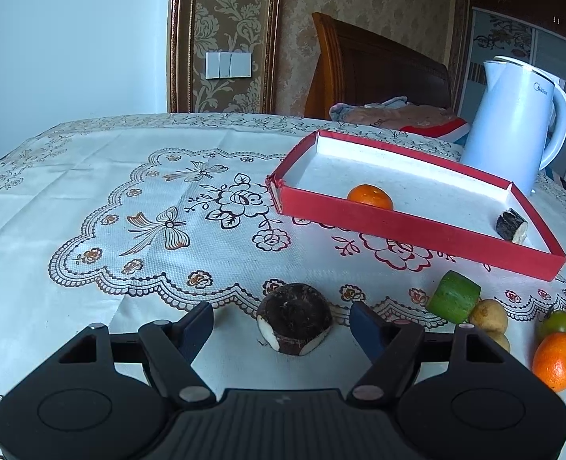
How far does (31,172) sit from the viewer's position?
32.4 cm

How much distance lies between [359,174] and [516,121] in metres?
0.284

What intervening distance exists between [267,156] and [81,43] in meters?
0.713

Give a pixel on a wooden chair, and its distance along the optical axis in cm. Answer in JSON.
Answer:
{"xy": [376, 72], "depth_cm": 128.8}

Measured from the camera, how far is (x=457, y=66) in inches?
90.41

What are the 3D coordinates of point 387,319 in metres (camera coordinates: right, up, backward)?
(0.069, -0.059, -0.181)

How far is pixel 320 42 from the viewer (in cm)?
103.9

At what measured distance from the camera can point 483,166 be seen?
1.274ft

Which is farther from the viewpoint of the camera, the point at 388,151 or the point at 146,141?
the point at 146,141

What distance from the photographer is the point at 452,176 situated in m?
0.371

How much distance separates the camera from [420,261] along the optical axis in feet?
0.765

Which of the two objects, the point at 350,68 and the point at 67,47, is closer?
the point at 67,47

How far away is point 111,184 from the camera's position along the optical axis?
0.977ft

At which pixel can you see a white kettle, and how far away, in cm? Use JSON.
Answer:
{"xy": [516, 127], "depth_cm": 33.0}

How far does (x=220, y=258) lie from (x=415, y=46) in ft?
7.206

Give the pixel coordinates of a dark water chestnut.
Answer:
(294, 319)

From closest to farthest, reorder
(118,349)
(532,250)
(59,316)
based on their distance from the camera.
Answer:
(118,349) → (59,316) → (532,250)

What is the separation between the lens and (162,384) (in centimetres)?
6.2

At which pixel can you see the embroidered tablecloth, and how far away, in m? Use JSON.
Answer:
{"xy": [127, 210], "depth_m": 0.258}

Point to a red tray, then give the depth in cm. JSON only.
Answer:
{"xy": [411, 226], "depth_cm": 23.5}

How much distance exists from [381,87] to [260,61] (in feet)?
2.444

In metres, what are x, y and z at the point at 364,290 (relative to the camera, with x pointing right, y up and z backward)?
(0.057, -0.043, -0.201)
